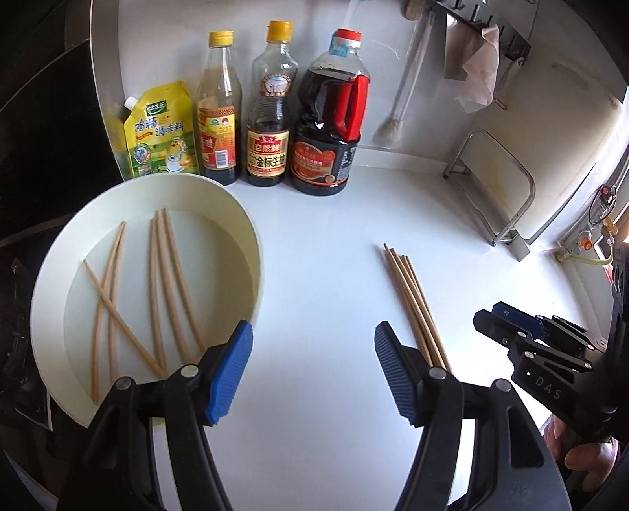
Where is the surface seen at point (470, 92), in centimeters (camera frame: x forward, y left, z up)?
(26.5, -26.4, 29.0)

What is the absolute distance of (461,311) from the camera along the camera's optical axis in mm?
299

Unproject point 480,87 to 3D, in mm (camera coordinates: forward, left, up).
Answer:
(243, -273, 289)

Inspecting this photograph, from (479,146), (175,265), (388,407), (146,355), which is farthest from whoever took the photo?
(479,146)

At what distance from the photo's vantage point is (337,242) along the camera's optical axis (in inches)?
13.05

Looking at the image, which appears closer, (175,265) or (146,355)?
(146,355)

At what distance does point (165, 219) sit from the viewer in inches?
10.63

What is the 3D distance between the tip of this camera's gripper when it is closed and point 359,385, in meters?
0.142

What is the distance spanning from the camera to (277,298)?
10.63 inches

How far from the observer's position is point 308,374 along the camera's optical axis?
0.743 ft

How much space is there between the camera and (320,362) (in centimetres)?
23.6

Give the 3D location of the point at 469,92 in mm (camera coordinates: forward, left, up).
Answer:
(266, -263, 290)

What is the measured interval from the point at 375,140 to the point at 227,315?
0.412 m

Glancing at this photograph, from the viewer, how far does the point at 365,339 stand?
25.8 cm

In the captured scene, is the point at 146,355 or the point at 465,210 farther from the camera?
the point at 465,210

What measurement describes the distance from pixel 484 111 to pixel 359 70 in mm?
345

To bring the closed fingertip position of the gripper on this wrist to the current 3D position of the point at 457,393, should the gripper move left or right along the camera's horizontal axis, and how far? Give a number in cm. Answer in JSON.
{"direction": "right", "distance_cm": 4.8}

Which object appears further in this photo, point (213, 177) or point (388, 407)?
point (213, 177)

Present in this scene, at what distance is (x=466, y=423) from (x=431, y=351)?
114 mm

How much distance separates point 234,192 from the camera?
0.359 metres

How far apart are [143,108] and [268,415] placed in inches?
17.89

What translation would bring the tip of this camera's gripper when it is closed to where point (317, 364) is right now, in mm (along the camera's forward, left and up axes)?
(103, -3, -70)

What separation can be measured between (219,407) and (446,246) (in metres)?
0.406

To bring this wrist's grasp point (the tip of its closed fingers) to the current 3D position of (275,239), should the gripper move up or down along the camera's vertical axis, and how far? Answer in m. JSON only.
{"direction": "up", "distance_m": 0.066}

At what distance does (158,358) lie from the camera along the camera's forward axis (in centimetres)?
18.4

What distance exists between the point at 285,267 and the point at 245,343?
0.194 metres

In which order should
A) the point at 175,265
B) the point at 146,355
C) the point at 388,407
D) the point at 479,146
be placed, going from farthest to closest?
1. the point at 479,146
2. the point at 175,265
3. the point at 388,407
4. the point at 146,355
